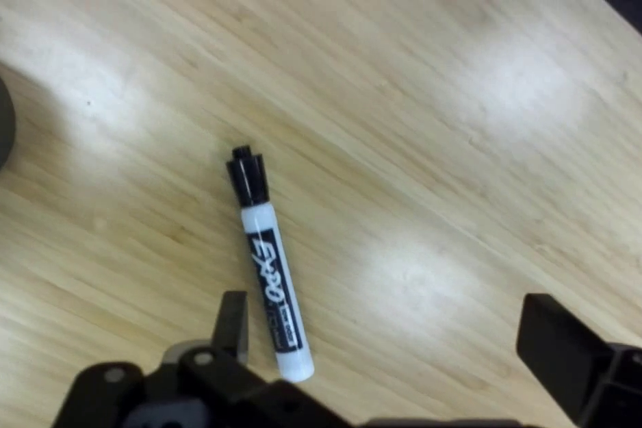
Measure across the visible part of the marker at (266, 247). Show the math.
Real size ≈ 12.0 cm
Edge pixels: (241, 146), (300, 381)
Size in pixels = √((300 - 241)² + (381 - 146)²) = 242 px
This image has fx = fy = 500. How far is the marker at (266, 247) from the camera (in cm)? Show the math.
Depth = focal length × real size / size in pixels = 500 × 12.0 / 242 = 24.8 cm
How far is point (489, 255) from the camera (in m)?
0.290
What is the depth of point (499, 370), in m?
0.308
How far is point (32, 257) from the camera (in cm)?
23.7
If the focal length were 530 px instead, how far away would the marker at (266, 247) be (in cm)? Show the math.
Depth = focal length × real size / size in pixels = 530 × 12.0 / 242 = 26.3 cm
